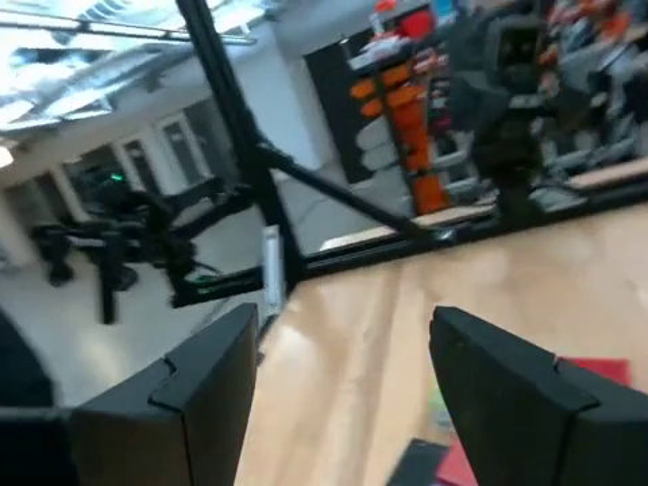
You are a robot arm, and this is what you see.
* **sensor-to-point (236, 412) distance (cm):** 8.3
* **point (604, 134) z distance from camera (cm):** 198.6
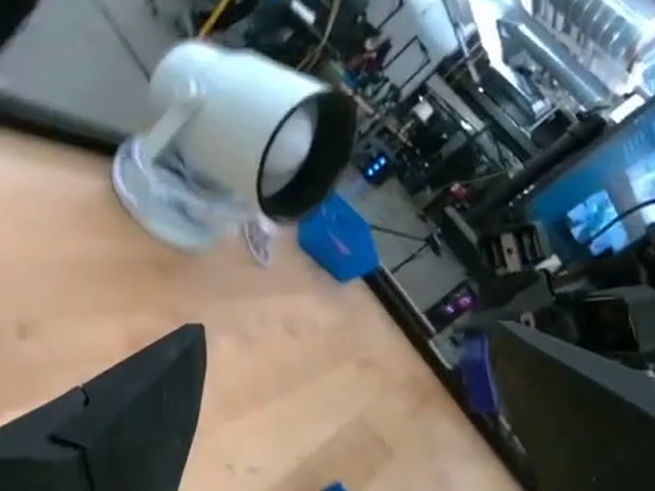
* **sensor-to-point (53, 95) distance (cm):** 211.1
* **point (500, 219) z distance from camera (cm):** 122.3
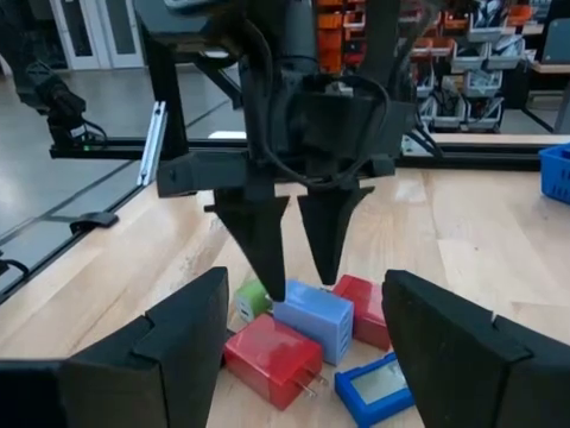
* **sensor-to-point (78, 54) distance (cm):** 502.0
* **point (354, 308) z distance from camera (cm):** 30.3
